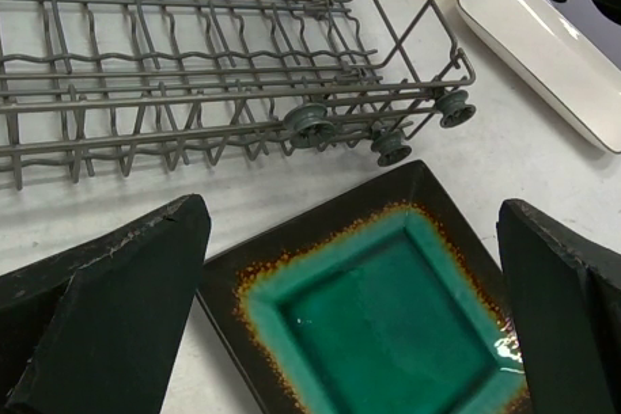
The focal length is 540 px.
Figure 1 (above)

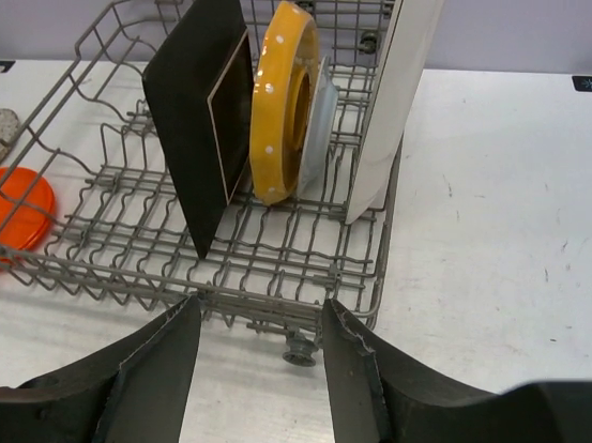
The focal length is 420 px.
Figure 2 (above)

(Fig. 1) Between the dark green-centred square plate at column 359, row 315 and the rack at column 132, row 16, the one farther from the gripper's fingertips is the rack.
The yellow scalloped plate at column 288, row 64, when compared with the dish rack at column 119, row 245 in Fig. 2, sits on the right.
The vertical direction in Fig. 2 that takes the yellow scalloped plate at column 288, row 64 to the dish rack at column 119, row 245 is down.
